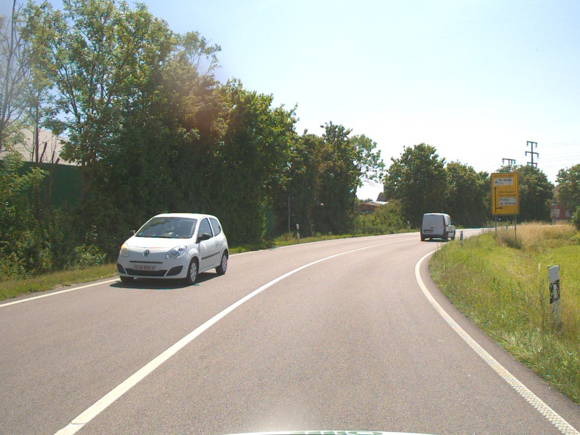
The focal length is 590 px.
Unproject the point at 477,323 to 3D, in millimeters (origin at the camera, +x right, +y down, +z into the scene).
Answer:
(2797, 1508, 8664)

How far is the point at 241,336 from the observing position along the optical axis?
24.5 ft

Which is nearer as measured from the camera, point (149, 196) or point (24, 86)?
point (24, 86)

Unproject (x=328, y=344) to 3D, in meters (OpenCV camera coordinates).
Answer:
(0.47, 1.47, 7.12)

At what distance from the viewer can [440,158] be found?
63.1m

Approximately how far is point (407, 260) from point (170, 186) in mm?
9254

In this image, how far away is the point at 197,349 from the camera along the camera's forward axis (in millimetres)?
6741

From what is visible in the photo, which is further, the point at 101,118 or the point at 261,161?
the point at 261,161

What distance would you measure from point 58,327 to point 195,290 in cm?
414

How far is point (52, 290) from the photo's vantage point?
37.5ft

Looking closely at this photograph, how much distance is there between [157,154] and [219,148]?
520 centimetres

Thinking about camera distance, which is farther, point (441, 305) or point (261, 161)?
point (261, 161)

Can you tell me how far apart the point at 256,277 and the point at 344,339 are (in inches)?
287

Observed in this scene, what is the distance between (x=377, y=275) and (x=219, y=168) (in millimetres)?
12877

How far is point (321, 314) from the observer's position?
366 inches

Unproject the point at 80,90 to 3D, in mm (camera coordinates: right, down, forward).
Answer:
(-7728, -4462, 21754)

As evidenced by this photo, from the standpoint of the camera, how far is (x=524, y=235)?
137 ft

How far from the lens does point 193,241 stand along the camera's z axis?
12.9 meters

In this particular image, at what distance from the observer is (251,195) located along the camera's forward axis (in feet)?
98.9

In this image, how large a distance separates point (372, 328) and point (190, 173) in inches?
675

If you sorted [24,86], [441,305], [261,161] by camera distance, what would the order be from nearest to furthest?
[441,305] < [24,86] < [261,161]

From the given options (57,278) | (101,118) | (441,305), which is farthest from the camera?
(101,118)

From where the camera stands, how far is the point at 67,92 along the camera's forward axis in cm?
1991
